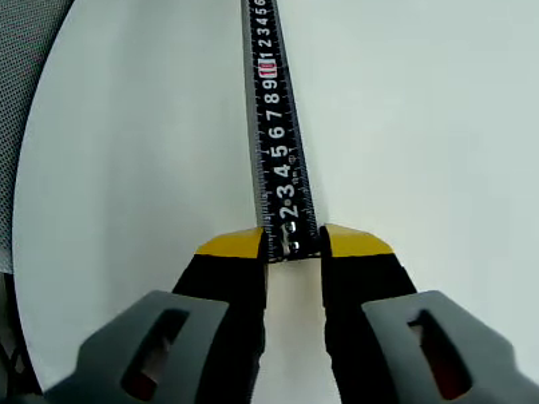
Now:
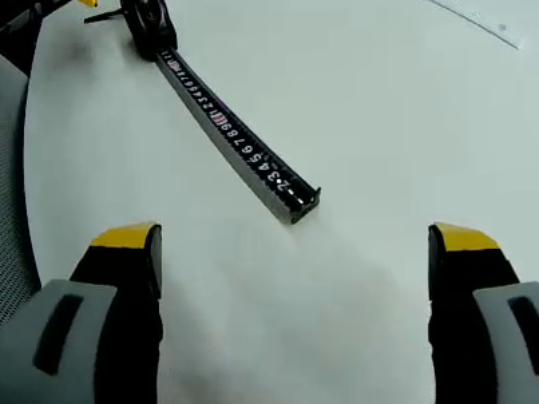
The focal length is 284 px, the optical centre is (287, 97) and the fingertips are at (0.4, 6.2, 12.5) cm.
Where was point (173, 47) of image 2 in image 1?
out of view
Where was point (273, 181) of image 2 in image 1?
[277, 180]
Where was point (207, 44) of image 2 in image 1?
out of view
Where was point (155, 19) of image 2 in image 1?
out of view
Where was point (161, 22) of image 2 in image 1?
out of view
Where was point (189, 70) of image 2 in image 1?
out of view
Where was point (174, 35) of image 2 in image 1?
out of view
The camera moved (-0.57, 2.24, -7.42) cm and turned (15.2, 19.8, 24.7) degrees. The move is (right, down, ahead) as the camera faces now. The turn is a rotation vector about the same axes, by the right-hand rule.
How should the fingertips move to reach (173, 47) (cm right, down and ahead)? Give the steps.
In image 1: out of view, so can't triangulate
Depth ≈ 30.2 cm
Right of the camera ≈ -13.1 cm
Down from the camera ≈ -5.7 cm
From the fingertips = (right, down, depth) - fingertips = (-13.1, -5.7, 30.2) - (0.4, 6.2, 12.5) = (-13.5, -11.9, 17.7) cm
Between the fingers? no
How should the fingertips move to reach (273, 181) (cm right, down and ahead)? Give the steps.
In image 1: (277, 180)
Lens distortion: small
With the camera's turn undone = (277, 180) rotated by (-15.2, -19.8, -24.7) degrees = (231, 296)
Shift in y = 296 - 181 = 115 px
Pixels from centre = 296 - 97 = 199 px
Depth = (focal length * move down - pixels from centre * move ahead) / shift = (284 * 2.24 - 199 * (-7.42)) / 115 = (636.16 - (-1476.58)) / 115 = 2112.74 / 115 = 18.4 cm
Right of the camera ≈ -1.0 cm
Down from the camera ≈ 5.6 cm
From the fingertips = (right, down, depth) - fingertips = (-1.0, 5.6, 18.4) - (0.4, 6.2, 12.5) = (-1.4, -0.6, 5.9) cm
Between the fingers? no
